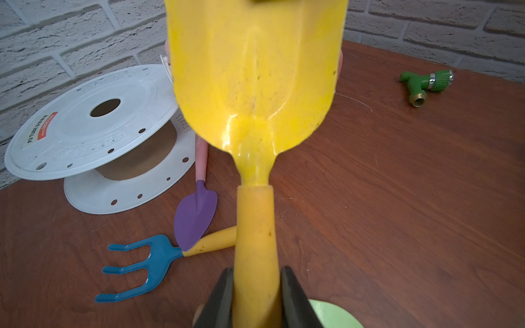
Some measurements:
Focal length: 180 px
Sideways, where's the purple trowel compared to the fingertips? A rough figure will do. Left: 0.10 metres
Would the yellow scoop remain out ahead of the end effector after it moves 0.02 metres forward? Yep
In the wrist view, how should the gripper be shifted to sit in line with the yellow scoop? A rough figure will do. Left: 0.00 metres; up: 0.10 metres
